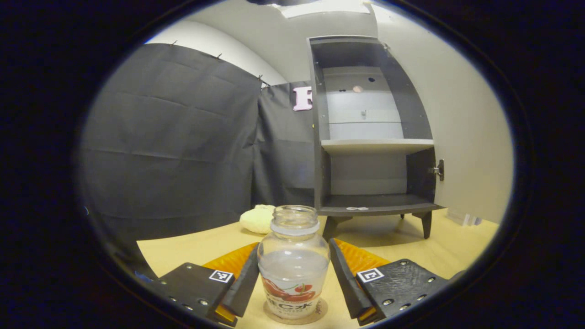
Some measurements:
[request] distance from camera to the wooden table at pixel 192,246 (m)? Answer in a sentence.
[reply] The camera is 0.300 meters from the wooden table at pixel 192,246.
[request] distance from camera to the bottle at pixel 294,263 (m)? Answer in a sentence.
[reply] The camera is 0.086 meters from the bottle at pixel 294,263.
[request] distance from camera to the spot at pixel 365,146 (m)? Answer in a sentence.
[reply] The camera is 0.377 meters from the spot at pixel 365,146.
[request] distance from camera to the spot at pixel 234,142 (m)? Answer in a sentence.
[reply] The camera is 1.026 meters from the spot at pixel 234,142.
